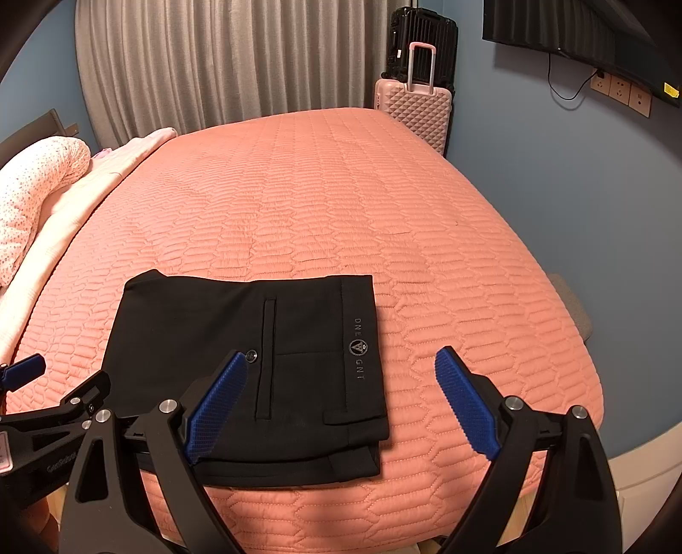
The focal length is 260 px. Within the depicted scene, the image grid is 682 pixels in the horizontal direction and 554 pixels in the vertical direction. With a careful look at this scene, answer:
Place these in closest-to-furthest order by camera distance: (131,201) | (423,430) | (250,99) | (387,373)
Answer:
(423,430)
(387,373)
(131,201)
(250,99)

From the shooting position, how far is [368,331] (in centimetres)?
22.1

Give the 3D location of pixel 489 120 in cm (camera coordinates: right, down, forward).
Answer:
(69.1, -73.4, 89.5)

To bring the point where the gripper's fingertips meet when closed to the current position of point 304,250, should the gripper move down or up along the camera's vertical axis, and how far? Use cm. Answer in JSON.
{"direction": "up", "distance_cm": 7.7}

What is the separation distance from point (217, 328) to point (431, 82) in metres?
1.458

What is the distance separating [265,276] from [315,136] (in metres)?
0.606

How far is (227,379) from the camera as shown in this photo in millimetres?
90

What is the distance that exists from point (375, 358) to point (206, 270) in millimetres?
264

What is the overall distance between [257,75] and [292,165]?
1114 millimetres

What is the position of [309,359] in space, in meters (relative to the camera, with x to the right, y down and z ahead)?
(-0.025, 0.067, 0.213)

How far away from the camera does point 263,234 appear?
389 mm

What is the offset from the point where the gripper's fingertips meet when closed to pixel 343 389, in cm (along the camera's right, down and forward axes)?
(0.2, 4.9, 6.4)

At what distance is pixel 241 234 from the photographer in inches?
15.36

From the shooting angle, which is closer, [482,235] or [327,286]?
[327,286]

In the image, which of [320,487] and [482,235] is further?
[482,235]

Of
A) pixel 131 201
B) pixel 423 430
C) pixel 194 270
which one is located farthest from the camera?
pixel 131 201

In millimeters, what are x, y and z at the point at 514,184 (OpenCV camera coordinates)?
(738, -404, 874)

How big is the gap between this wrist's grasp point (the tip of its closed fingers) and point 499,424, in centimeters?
8.5

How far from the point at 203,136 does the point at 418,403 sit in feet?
3.905

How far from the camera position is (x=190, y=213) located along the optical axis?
0.446 metres

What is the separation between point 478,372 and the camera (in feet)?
0.749

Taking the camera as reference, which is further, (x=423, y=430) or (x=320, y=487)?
(x=423, y=430)

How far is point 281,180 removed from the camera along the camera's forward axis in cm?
51.3

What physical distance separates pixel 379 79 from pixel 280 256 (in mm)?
1480

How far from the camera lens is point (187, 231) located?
40.5 centimetres

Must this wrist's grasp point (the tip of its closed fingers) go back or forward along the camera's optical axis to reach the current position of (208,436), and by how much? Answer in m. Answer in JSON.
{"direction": "back", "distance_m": 0.061}

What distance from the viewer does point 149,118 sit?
1.204 m
